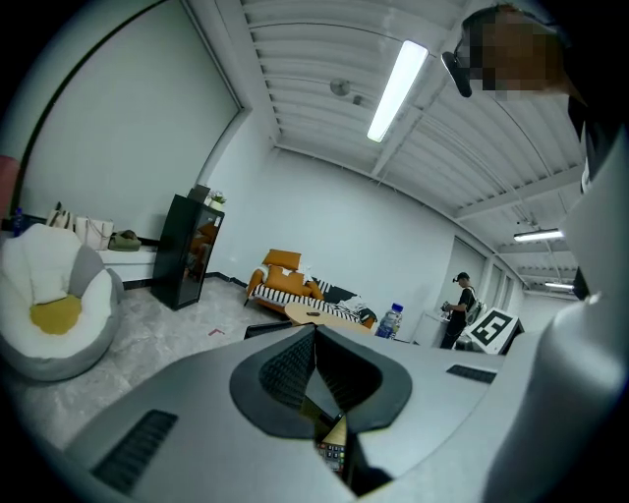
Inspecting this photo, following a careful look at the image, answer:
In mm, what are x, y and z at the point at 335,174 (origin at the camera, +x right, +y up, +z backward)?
(418, 1437, -2498)

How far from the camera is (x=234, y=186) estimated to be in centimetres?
199.6

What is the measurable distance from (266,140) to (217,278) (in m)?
2.591

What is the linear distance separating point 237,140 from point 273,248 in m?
1.728

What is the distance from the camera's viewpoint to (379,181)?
93.70 inches

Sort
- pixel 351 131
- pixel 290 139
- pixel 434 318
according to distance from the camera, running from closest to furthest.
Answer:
pixel 351 131, pixel 434 318, pixel 290 139

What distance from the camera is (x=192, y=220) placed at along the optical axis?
1050mm

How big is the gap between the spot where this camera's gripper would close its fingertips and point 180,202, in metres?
1.617

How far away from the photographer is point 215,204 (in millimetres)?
1278

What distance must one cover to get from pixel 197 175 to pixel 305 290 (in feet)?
7.023

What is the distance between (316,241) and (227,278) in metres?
1.705

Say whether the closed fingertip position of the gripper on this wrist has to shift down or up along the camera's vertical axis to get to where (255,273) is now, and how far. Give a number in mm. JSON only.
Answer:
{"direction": "down", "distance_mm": 213}

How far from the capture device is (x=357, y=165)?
2.349 m

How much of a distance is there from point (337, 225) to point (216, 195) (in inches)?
71.86

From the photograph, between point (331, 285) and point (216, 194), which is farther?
point (331, 285)

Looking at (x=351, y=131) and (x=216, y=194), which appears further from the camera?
(x=351, y=131)

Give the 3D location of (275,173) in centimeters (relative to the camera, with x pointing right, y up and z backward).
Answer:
(-68.6, 148.7, -252.3)

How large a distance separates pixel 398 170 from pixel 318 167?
4.619ft

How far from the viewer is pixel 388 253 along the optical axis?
2.420 m

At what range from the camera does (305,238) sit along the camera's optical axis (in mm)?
2477

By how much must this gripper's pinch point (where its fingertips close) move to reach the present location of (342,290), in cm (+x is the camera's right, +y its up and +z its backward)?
(48.4, -56.0, -227.0)

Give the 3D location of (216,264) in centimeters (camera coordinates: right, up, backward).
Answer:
(-162.2, -19.6, -225.7)

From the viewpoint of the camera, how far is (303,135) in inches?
87.07

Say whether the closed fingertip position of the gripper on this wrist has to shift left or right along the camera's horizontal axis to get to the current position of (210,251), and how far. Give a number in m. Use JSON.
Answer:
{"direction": "left", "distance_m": 1.099}

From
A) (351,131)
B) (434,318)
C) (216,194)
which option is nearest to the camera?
(216,194)

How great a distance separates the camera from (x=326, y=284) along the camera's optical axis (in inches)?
94.84
